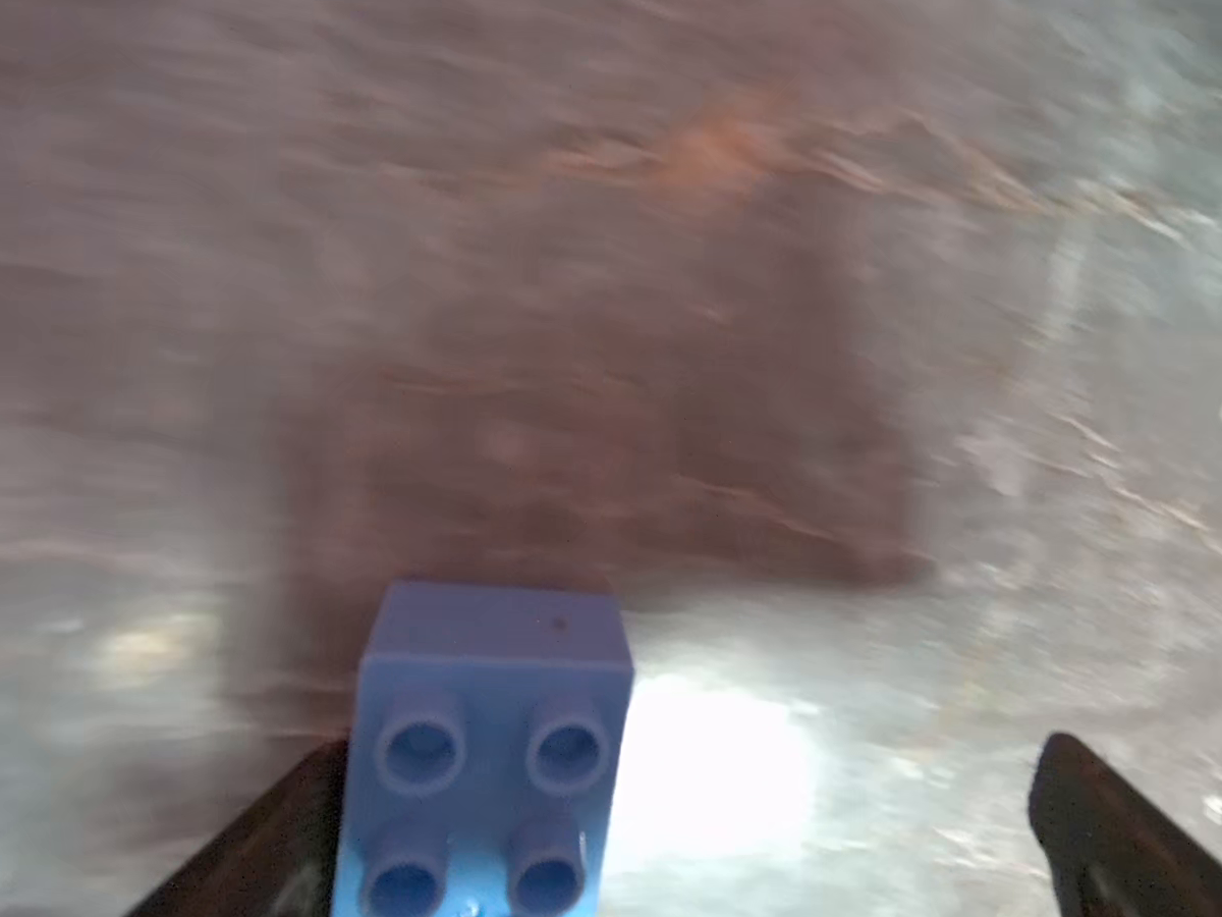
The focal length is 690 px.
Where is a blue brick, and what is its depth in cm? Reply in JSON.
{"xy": [495, 677], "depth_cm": 8.1}
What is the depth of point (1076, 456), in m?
0.12
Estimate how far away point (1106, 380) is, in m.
0.12
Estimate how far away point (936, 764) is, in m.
0.12
